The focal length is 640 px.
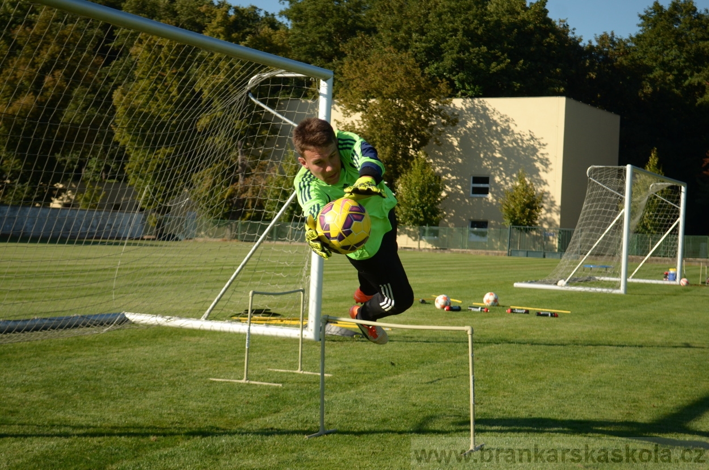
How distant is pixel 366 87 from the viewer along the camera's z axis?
145ft

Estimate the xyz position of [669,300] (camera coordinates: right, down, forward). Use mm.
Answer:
(8332, 1736, 16969)

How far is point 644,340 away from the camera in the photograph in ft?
34.9

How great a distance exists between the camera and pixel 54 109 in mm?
7324

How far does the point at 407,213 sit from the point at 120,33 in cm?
3658

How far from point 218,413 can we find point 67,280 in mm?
12765

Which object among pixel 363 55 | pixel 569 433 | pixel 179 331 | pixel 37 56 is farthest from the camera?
pixel 363 55

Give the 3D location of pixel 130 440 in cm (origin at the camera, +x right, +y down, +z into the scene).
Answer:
(-186, 170, 531)

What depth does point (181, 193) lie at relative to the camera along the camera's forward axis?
37.9ft

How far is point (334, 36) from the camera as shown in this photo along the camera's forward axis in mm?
53281

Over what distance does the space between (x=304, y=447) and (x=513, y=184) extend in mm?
39297

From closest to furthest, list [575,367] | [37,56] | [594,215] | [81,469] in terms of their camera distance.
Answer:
1. [81,469]
2. [37,56]
3. [575,367]
4. [594,215]

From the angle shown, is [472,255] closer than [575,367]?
No

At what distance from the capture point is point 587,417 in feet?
20.6

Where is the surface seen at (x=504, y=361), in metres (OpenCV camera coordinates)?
(2.03, 1.71, 8.66)

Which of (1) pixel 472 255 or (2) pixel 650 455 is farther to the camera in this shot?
(1) pixel 472 255

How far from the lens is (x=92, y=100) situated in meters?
7.83

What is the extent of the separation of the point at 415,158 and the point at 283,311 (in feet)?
107

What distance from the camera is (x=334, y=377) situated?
298 inches

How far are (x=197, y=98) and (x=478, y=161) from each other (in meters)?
36.0

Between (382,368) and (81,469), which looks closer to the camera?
(81,469)

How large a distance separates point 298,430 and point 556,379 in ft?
11.8

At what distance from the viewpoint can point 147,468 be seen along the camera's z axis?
4754 millimetres
